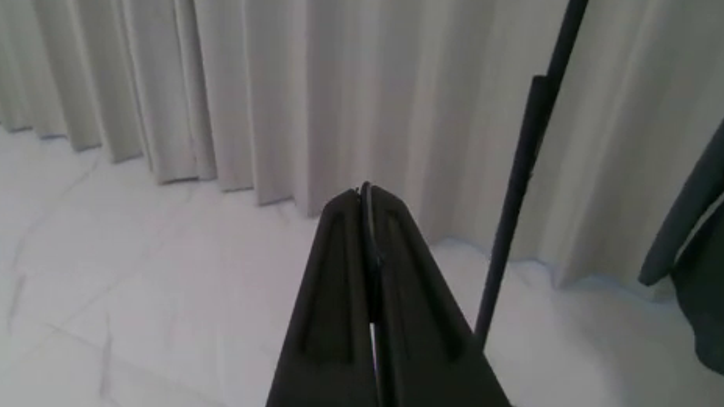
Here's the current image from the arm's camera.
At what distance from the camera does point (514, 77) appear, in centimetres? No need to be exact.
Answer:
About 131 cm
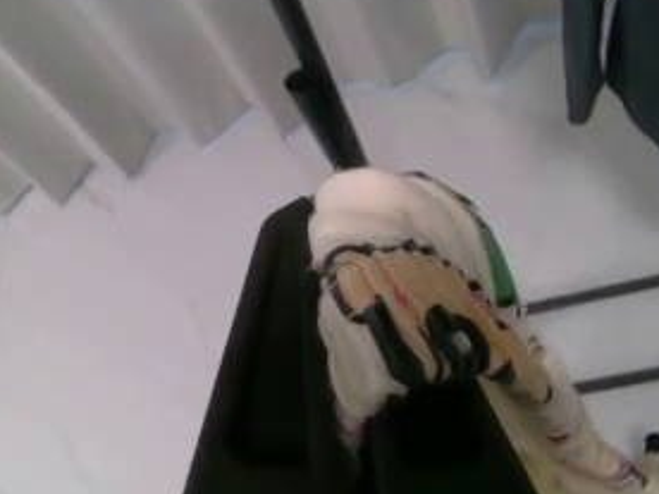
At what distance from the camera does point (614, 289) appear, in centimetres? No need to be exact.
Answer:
About 124 cm
